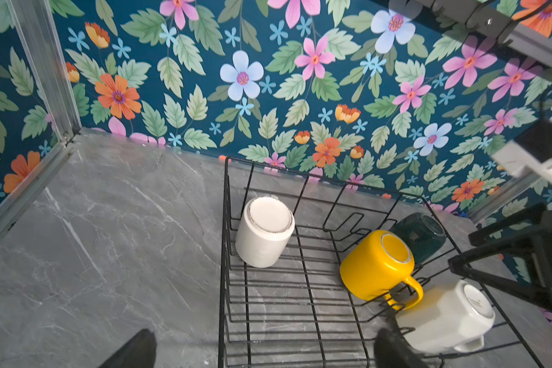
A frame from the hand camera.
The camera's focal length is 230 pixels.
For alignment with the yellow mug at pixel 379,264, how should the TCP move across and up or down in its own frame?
Right: 17.1 centimetres / down: 14.4 centimetres
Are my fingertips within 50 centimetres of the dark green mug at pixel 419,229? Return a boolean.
True
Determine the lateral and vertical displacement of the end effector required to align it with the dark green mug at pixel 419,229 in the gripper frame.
Right: 26.4 centimetres / down: 12.5 centimetres
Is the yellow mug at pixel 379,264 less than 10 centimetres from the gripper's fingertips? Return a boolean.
False
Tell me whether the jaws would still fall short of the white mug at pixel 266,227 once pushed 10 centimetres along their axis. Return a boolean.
True
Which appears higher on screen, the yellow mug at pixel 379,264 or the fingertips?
The yellow mug at pixel 379,264
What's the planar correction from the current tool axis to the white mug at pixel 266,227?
Left: 0.3 centimetres / down: 8.7 centimetres
